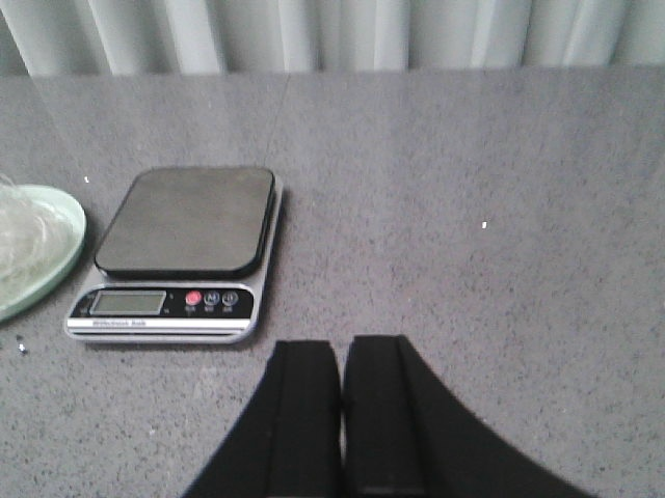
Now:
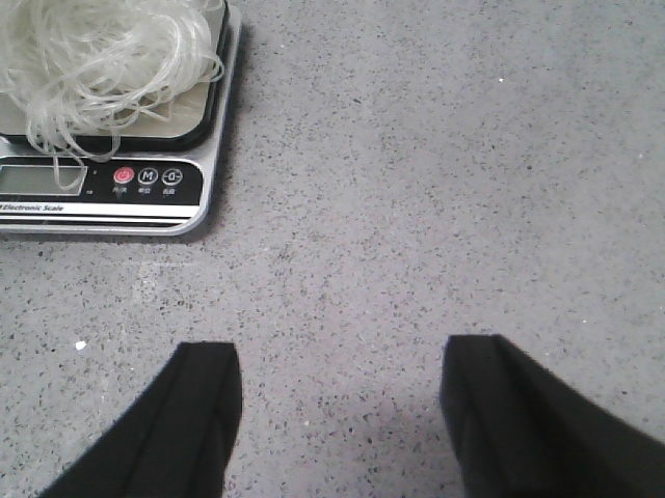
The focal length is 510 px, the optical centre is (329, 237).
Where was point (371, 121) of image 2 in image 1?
[383, 256]
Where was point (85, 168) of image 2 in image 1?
[164, 294]
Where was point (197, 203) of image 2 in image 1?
[249, 318]
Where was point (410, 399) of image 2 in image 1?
hidden
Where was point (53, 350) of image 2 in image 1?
[130, 436]
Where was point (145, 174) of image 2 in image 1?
[210, 297]
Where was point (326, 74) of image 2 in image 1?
[347, 222]
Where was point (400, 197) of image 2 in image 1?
[408, 313]
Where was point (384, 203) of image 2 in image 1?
[396, 318]
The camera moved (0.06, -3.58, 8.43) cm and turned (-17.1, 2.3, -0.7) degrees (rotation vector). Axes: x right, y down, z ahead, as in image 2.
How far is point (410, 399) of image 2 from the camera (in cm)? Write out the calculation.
In image 1: hidden, so can't triangulate
Depth ≈ 26.4 cm
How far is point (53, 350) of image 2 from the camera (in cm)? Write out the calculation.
In image 1: (130, 436)
Lens distortion: small
Corrected for the turn = (130, 436) rotated by (17.1, -2.3, 0.7) degrees = (119, 274)
Shift in y = 274 - 350 = -76 px
Pixels from centre = 274 - 237 = 37 px
Depth = (focal length · move down - pixels from centre · move ahead) / shift = (510 · (-3.58) - 37 · 8.43) / (-76) = (-1825.8 - 311.91) / (-76) = -2137.71 / (-76) = 28.1 cm
